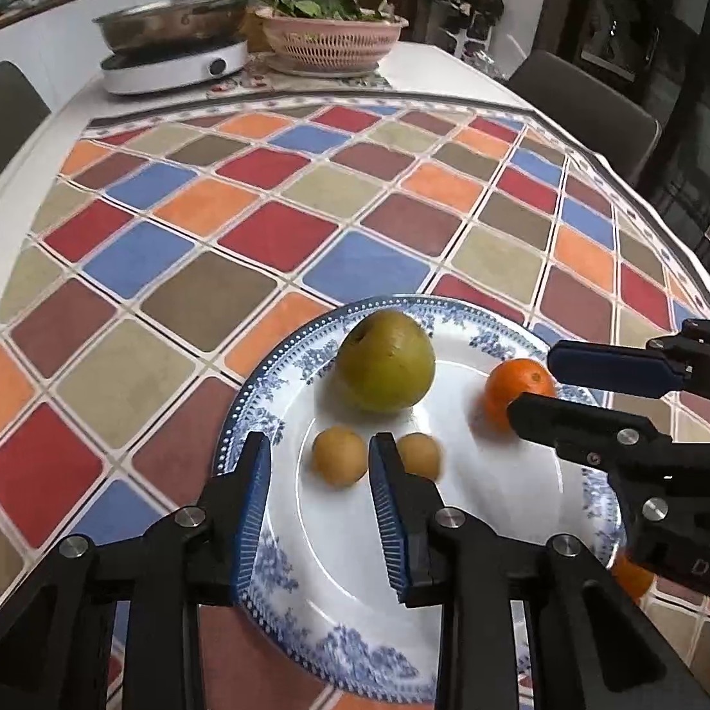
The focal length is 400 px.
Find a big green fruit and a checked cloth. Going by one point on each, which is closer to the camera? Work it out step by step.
Big green fruit: at (387, 362), depth ≈ 17.3 cm
Checked cloth: at (260, 229), depth ≈ 29.0 cm
Compare the depths: 17.3 < 29.0
Answer: big green fruit
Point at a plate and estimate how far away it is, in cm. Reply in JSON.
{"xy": [479, 319], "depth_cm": 23.1}
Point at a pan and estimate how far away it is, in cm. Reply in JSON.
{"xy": [173, 27], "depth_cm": 40.1}
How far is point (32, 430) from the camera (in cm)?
18.5
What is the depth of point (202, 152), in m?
0.364
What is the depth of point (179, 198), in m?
0.314
